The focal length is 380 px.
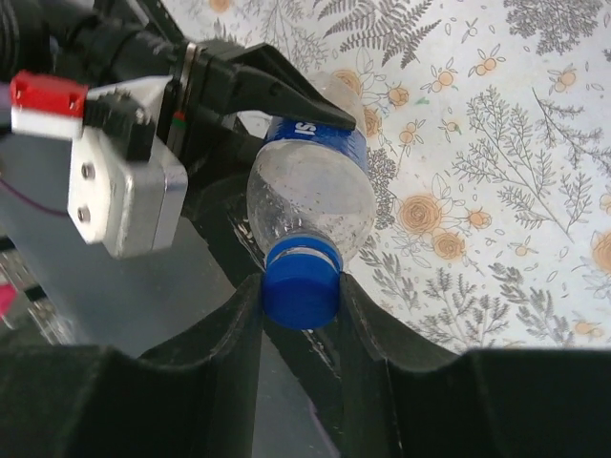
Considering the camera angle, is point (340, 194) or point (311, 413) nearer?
point (340, 194)

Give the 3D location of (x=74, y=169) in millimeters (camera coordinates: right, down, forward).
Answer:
(-89, -25, 144)

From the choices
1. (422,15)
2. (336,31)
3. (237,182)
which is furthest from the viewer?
(336,31)

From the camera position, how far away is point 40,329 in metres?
0.718

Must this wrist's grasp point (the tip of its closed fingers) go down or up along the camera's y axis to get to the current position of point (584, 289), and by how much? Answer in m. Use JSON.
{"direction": "down", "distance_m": 0.032}

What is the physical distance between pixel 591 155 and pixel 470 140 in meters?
0.095

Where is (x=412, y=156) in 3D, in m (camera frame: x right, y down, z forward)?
(0.104, -0.074, 0.365)

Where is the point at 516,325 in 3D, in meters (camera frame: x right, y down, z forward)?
(0.207, 0.091, 0.364)

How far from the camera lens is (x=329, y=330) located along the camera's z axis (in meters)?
0.453

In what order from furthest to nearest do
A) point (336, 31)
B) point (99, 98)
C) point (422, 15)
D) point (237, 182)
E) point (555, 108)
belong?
1. point (336, 31)
2. point (422, 15)
3. point (555, 108)
4. point (237, 182)
5. point (99, 98)

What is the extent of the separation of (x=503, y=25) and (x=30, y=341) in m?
0.897

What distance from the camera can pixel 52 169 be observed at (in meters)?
0.586

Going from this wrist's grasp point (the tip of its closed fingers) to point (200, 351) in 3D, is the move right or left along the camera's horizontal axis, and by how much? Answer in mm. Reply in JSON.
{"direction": "left", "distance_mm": 19}

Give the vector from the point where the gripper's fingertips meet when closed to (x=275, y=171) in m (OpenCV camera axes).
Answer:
(-0.014, -0.050, 0.036)

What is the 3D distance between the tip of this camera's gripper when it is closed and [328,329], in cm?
32.1

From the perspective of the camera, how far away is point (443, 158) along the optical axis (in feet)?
1.163

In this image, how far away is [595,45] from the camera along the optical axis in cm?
29.1

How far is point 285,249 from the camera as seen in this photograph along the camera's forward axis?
147 mm

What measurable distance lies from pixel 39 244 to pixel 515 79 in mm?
740

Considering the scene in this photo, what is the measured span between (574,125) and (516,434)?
0.361m

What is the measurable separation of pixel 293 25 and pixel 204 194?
0.876 ft

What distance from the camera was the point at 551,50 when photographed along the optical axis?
0.991 feet

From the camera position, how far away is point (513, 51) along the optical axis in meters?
0.313

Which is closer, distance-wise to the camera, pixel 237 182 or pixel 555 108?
pixel 237 182

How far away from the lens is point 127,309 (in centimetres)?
59.4

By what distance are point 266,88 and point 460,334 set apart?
1.054 ft

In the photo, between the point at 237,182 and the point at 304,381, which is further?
the point at 304,381
